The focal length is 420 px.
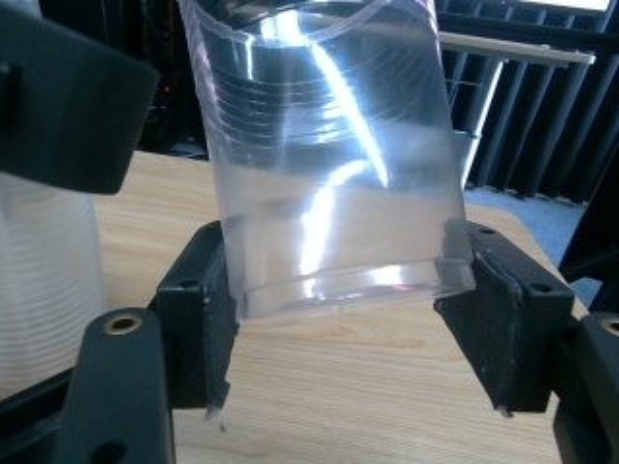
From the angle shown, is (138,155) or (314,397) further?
(138,155)

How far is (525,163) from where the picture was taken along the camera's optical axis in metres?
2.107

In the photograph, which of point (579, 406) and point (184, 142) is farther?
point (184, 142)

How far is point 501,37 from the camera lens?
3.570 feet

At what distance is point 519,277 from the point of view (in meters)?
0.080

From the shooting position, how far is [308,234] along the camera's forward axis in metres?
0.075

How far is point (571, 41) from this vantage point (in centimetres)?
107.1

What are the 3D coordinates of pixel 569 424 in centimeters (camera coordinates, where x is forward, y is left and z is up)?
(7.2, -4.4, -3.3)

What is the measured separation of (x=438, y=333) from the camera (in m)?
0.284

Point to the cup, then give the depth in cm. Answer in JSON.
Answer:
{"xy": [327, 165], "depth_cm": 7.5}

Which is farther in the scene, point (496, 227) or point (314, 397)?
point (496, 227)

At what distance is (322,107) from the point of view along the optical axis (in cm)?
7.5

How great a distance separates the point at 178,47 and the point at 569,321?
213.8 centimetres

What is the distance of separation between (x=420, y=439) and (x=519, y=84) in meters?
2.097

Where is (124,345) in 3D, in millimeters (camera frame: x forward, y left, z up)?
(65, 29, -18)

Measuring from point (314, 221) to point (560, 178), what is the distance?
2.424 m

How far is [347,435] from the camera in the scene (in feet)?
0.683

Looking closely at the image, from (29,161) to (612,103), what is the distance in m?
2.434
